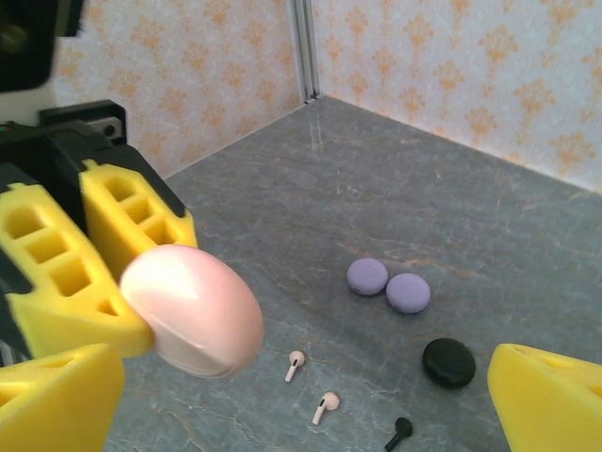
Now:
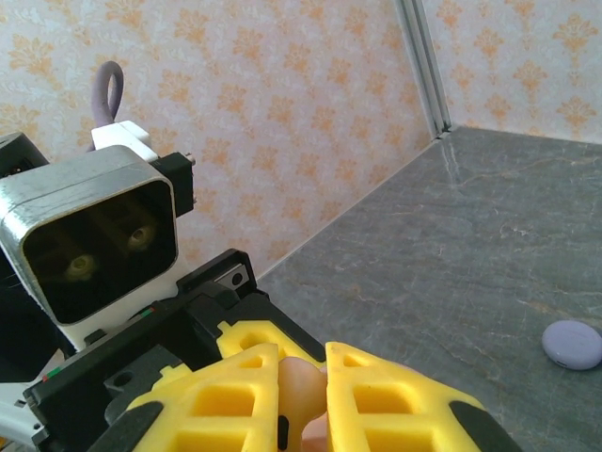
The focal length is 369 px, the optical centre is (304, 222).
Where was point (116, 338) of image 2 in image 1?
moved
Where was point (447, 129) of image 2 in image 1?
[315, 96]
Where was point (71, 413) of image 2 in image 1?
moved
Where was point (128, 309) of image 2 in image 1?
out of view
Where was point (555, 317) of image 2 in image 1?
[361, 257]
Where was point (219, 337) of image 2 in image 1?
moved
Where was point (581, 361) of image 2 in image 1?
[369, 287]
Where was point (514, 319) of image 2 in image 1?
[332, 258]
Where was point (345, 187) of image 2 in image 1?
[211, 133]
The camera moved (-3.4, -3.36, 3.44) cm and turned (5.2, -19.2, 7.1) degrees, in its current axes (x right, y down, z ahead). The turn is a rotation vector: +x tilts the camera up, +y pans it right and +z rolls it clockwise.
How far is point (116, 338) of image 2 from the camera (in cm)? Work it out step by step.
In image 1: it moved, so can't triangulate
Depth ≈ 13.1 cm
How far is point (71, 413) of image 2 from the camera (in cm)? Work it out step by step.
In image 1: it moved, so can't triangulate
Depth ≈ 11.9 cm
